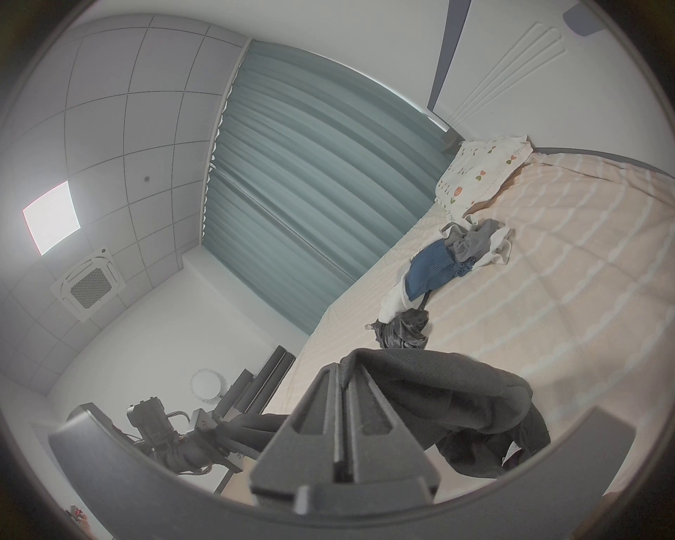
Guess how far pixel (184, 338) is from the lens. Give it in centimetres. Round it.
Roughly 233 centimetres.

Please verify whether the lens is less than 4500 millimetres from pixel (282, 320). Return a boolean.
true

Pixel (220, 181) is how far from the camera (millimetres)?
2098 millimetres from the camera.

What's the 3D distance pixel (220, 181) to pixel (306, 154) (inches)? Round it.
Somewhere around 55 inches.

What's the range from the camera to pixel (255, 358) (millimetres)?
It's roughly 2773 millimetres from the lens.

